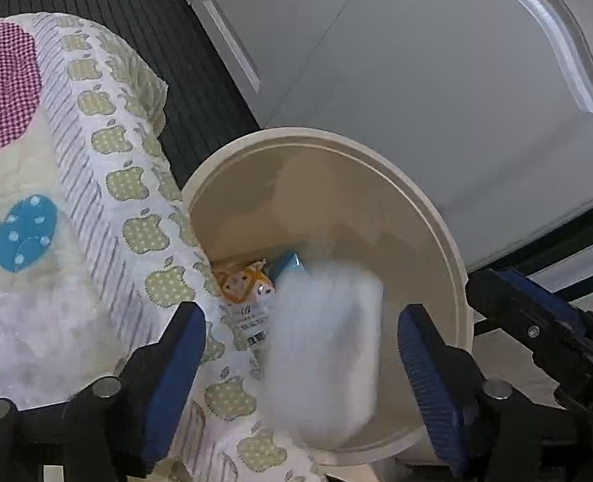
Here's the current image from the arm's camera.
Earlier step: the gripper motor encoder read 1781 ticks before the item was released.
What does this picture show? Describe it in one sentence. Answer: A black gripper is held over a round beige bin with wrappers and a blurry white object in it, beside a patchwork fabric with an apple pattern.
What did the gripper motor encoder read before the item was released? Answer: The encoder read 1781 ticks.
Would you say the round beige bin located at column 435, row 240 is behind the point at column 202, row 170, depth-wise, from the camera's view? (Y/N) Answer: Y
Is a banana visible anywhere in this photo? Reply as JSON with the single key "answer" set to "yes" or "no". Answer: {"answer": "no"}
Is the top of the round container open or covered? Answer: Open at the top
